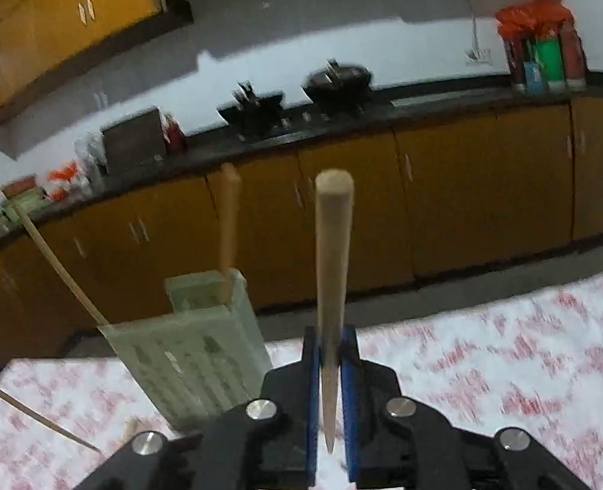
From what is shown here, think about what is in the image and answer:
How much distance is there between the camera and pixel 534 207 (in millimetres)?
1369

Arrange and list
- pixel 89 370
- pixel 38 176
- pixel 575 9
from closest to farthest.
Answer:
1. pixel 89 370
2. pixel 575 9
3. pixel 38 176

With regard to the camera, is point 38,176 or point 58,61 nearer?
point 58,61

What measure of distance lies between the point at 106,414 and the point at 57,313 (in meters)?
1.798

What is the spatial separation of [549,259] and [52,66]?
2739mm

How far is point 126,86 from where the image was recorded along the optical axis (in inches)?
73.41

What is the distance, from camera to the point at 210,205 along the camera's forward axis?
1.491 m

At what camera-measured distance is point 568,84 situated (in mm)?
1380

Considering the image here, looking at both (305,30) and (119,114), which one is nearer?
(305,30)

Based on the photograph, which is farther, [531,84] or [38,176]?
[38,176]

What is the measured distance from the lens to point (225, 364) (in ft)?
0.989

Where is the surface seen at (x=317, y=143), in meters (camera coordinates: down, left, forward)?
(-0.384, -0.056, 1.365)

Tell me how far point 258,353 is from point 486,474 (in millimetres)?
277

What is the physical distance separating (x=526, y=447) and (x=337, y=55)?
1.958 m

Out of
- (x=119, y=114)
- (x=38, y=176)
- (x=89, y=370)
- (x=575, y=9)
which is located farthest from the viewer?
(x=38, y=176)

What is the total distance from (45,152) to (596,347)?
2.844m

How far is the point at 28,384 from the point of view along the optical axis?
46.8cm

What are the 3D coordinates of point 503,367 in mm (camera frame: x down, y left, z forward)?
(126, -203, 320)

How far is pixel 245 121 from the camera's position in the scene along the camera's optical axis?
154.0 centimetres

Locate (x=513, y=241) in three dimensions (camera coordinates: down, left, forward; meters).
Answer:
(-0.019, -0.935, 1.444)

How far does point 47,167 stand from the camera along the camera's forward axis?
208.6cm

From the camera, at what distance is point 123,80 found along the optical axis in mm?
1855

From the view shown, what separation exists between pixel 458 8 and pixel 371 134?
1038 mm
